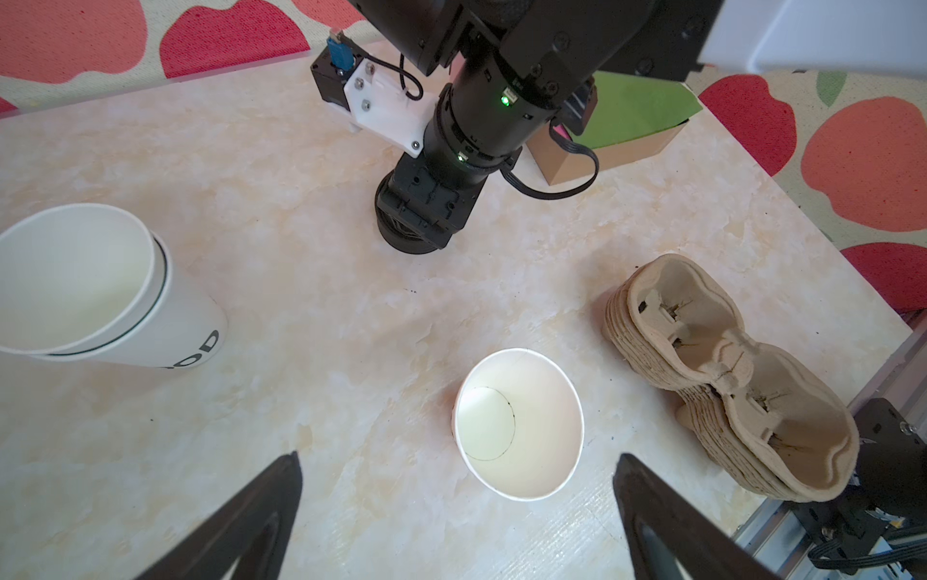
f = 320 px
lateral correction for the white paper cup at <82, 260> = left
depth reading for the white paper cup at <82, 260> (mm) = 227
